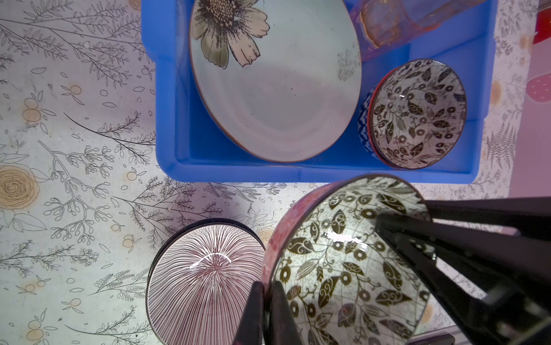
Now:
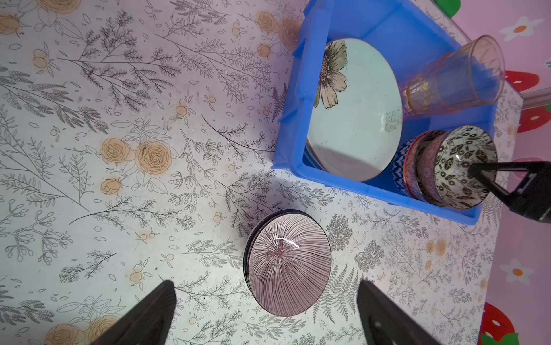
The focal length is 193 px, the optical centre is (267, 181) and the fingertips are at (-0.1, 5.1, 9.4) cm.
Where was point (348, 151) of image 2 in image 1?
[288, 121]
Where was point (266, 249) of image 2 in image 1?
[196, 269]
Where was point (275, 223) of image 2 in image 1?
[198, 237]
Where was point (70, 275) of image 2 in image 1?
out of view
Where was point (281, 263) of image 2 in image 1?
[221, 280]
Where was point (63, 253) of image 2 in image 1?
out of view
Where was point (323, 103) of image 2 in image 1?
[236, 60]
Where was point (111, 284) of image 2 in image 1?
out of view
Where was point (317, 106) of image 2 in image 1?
[227, 66]
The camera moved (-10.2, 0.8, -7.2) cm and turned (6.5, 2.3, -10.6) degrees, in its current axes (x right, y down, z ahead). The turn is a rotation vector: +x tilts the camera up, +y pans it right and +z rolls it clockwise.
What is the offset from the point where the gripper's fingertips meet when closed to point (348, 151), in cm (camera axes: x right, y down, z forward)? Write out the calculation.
Match in image 1: (288, 121)
Lens distortion: small
Without the rotation = (288, 121) rotated by (-6.5, -2.3, 10.6) degrees = (288, 148)
Disparity in x = 288 - 348 = -60 px
Pixels from centre = 288 - 267 = 21 px
Depth = (focal length * move right - pixels from centre * move ahead) / disparity = (193 * (-10.2) - 21 * (-7.2)) / (-60) = (-1968.6 - (-151.2)) / (-60) = -1817.4 / (-60) = 30.3 cm
Right of the camera: about 12.7 cm
Down from the camera: about -4.3 cm
Offset = (right, down, depth) - fingertips = (12.7, -4.3, 30.3) - (-0.1, 5.1, 9.4) = (12.8, -9.4, 20.9) cm
Between the fingers? no
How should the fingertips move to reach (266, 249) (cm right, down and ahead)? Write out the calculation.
Match in image 1: (196, 269)
Lens distortion: small
Without the rotation = (196, 269) rotated by (-6.5, -2.3, 10.6) degrees = (164, 282)
Disparity in x = 164 - 266 = -102 px
Pixels from centre = 164 - 267 = -103 px
Depth = (focal length * move right - pixels from centre * move ahead) / disparity = (193 * (-10.2) - (-103) * (-7.2)) / (-102) = (-1968.6 - 741.6) / (-102) = -2710.2 / (-102) = 26.6 cm
Right of the camera: about -0.2 cm
Down from the camera: about 8.8 cm
Offset = (right, down, depth) - fingertips = (-0.2, 8.8, 26.6) - (-0.1, 5.1, 9.4) = (-0.1, 3.7, 17.2) cm
Between the fingers? no
